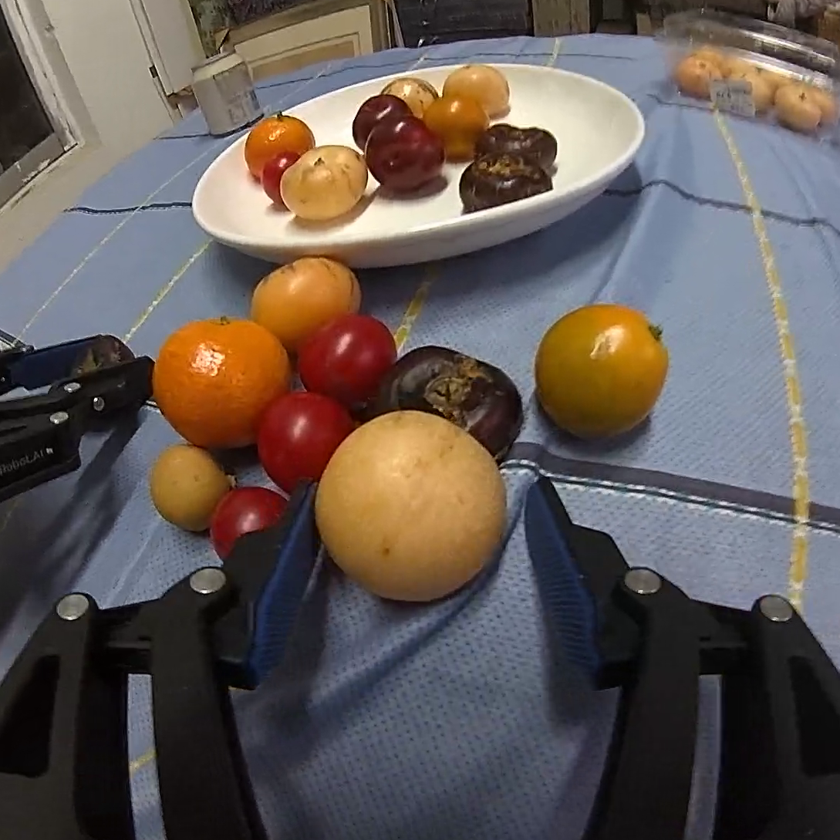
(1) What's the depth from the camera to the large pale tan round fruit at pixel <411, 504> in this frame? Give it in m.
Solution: 0.094
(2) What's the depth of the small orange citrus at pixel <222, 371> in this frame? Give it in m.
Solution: 0.132
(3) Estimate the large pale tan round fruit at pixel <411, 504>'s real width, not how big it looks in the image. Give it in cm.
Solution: 4.2
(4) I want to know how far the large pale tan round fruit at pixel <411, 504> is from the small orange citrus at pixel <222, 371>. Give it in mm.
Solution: 74
